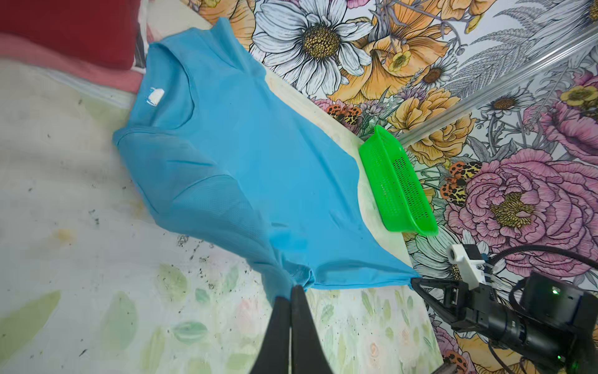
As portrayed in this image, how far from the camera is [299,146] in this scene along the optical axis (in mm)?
478

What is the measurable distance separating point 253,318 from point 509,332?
397 mm

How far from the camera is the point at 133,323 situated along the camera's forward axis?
0.200m

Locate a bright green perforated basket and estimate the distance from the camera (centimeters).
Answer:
[396,184], 63.8 centimeters

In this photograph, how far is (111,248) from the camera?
21.1 cm

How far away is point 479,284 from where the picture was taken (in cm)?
35.4

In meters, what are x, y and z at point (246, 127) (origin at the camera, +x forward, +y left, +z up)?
(0.378, 0.080, 0.088)

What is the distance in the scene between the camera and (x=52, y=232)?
0.617 ft

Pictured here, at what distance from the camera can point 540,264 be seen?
1.843 ft

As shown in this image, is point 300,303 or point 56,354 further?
point 56,354

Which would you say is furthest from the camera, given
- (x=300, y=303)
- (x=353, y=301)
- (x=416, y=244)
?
(x=416, y=244)

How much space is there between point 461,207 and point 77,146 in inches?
37.79

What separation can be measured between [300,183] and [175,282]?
0.262m

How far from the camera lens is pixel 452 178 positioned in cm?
76.1

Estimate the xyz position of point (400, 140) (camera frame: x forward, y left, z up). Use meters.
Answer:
(0.918, -0.475, 0.163)

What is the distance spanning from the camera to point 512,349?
0.330 metres

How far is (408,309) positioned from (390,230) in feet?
0.669
